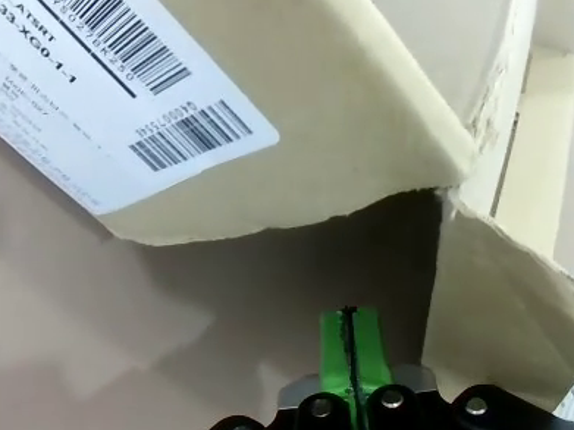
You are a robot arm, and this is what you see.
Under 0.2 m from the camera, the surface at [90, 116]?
Yes.
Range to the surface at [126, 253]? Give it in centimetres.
16.2 cm from the camera.
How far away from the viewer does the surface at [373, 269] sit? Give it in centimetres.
About 24.0 cm from the camera.
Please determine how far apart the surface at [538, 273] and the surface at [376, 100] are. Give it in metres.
About 0.057 m apart.
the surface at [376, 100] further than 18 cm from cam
No.
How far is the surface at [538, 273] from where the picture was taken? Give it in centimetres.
That's 10.5 cm.
